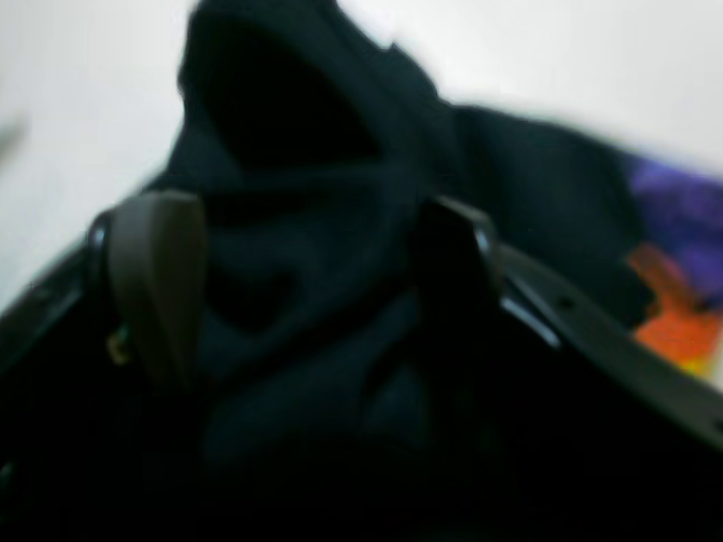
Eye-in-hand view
<question>From this vantage point, how far off is point <63, 48>? No need to be exact.</question>
<answer>26 centimetres</answer>
<question>What distance separates point <79, 221> from the camera? No need to be exact.</question>
<answer>22 centimetres</answer>
<question>At what distance from the camera does point <673, 25> appear? No need to be exact.</question>
<answer>25 centimetres</answer>
<question>How far does the camera sit from point <549, 110>? No need to be exact.</question>
<answer>23 centimetres</answer>
